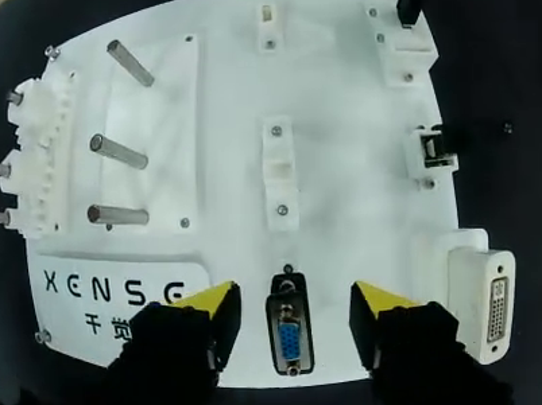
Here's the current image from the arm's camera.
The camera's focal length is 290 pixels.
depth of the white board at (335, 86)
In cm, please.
About 14.3 cm.
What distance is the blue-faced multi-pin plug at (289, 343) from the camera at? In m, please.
About 0.094 m.
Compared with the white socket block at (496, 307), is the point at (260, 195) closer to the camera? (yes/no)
No.
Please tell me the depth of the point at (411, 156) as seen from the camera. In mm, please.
About 129 mm.
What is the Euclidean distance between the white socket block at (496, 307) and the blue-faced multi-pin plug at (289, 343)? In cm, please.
About 7.6 cm.
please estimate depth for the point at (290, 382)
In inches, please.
About 5.3 in.
